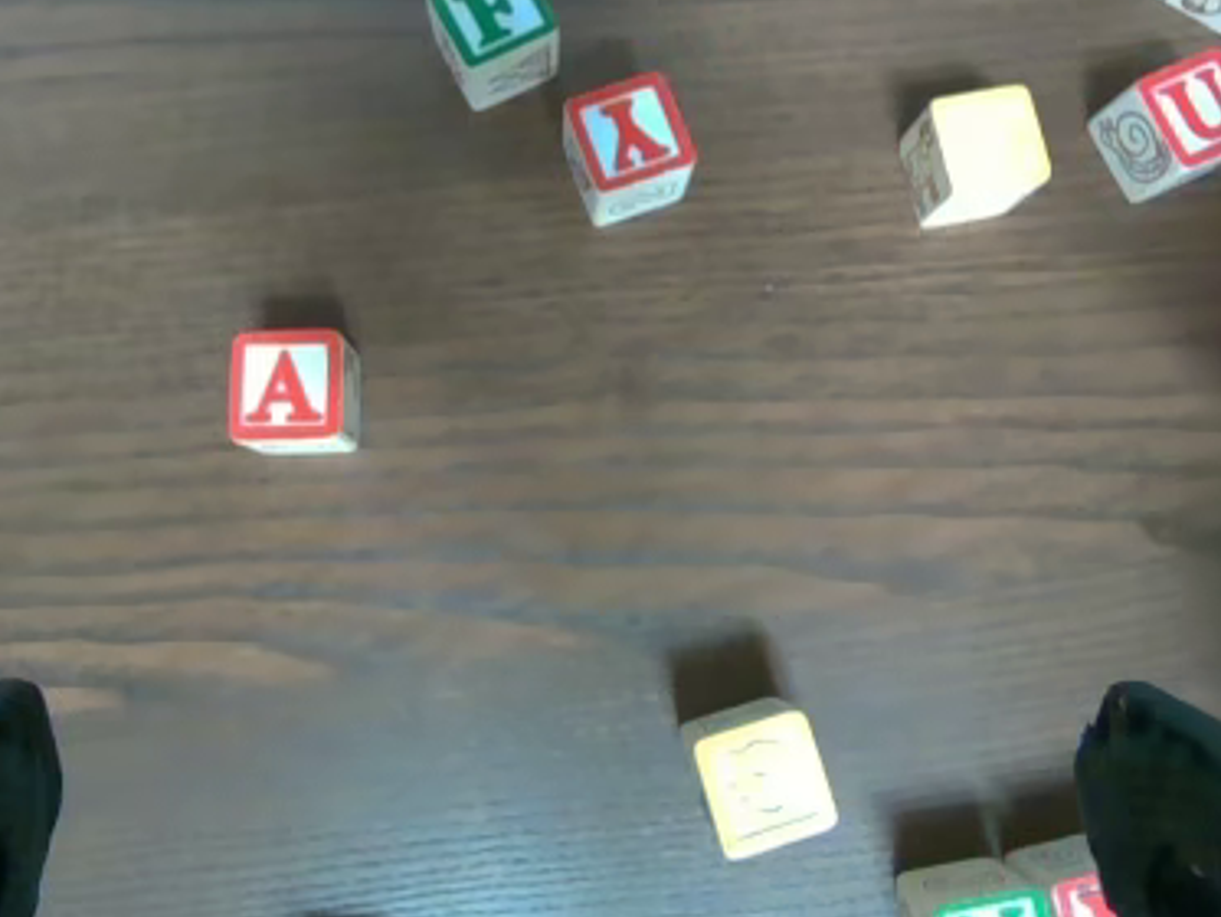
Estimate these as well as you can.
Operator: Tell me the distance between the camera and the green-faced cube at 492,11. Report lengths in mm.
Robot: 307
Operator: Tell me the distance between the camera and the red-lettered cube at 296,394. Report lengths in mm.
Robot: 285
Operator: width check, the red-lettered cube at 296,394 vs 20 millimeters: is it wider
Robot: Yes
